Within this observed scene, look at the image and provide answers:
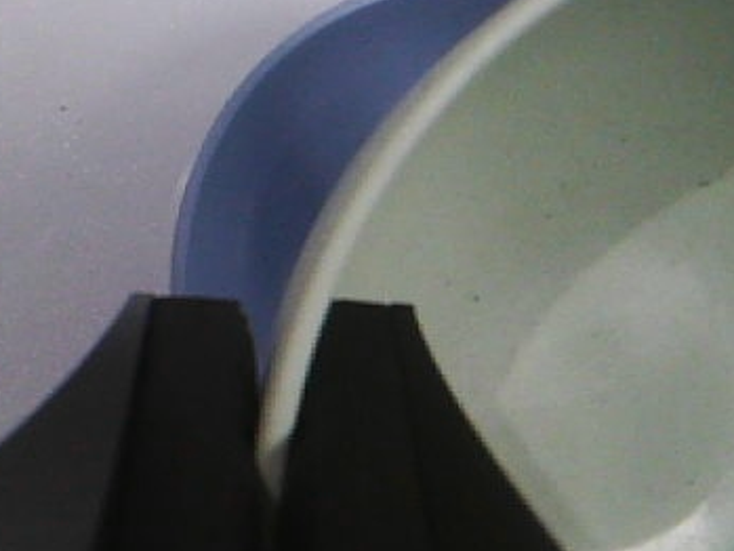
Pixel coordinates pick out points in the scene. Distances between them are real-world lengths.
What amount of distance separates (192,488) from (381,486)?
0.61 inches

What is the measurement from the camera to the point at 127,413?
9.1 centimetres

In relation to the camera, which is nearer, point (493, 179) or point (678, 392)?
point (493, 179)

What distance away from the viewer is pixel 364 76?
0.24 m

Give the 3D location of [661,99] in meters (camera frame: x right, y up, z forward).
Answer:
(0.042, 0.025, 0.150)

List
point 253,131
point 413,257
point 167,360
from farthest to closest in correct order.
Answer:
point 253,131 > point 413,257 > point 167,360

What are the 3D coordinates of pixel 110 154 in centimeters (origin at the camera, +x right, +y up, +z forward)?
(-6.8, 3.2, 26.8)

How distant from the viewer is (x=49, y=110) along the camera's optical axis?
26.5cm

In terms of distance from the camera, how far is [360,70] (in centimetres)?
23.9

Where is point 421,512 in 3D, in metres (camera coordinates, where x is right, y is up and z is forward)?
(0.004, -0.019, 0.086)

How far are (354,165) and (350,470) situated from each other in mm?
39

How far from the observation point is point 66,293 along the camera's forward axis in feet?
0.88

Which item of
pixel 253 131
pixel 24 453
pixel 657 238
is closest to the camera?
pixel 24 453

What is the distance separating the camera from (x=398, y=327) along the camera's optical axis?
0.11 metres

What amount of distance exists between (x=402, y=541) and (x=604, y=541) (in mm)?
99

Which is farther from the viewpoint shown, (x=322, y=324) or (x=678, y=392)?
(x=678, y=392)

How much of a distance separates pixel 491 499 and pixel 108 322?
0.645 ft

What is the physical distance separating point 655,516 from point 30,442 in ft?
0.39

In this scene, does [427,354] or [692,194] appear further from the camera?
[692,194]

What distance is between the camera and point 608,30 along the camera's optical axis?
0.14 meters

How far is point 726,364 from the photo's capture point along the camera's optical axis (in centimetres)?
17.4

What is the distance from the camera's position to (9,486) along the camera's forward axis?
80mm

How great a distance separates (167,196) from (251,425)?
0.18m
